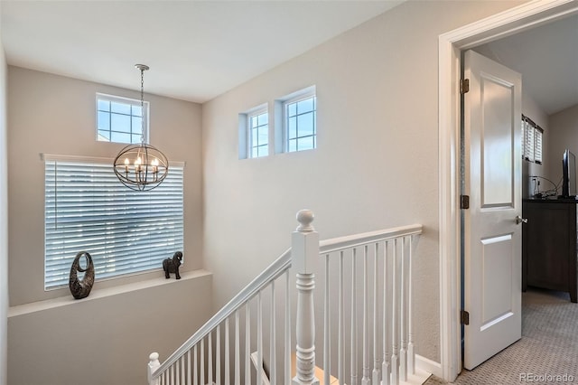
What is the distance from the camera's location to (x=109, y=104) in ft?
12.3

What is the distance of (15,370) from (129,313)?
1.05 meters

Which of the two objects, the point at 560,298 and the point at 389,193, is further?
the point at 560,298

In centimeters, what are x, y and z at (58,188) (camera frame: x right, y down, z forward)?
(-255, -4, 338)

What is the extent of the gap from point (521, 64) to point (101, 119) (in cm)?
454

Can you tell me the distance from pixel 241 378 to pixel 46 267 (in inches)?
98.6

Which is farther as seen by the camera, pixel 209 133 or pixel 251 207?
pixel 209 133

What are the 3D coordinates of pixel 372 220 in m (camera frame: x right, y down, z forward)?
(0.62, 0.21, 2.28)

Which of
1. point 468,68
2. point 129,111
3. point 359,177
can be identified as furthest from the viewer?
point 129,111

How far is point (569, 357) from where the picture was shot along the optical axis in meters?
2.00

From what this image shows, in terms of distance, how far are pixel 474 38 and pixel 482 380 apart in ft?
6.49

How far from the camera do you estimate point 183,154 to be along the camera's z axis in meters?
4.29

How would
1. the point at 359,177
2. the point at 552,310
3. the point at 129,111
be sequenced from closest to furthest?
1. the point at 359,177
2. the point at 552,310
3. the point at 129,111

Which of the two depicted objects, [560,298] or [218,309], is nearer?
[560,298]

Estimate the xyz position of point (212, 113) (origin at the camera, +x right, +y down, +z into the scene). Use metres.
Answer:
(-1.05, -1.09, 4.21)

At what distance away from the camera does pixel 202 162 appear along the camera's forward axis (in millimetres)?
4453

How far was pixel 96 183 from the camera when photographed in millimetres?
3623

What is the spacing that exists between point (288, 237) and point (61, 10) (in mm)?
2537

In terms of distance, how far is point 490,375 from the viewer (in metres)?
1.81

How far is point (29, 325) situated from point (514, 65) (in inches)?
210

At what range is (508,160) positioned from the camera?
217 centimetres

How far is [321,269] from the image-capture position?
2.60 meters

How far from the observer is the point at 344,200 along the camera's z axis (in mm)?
2492
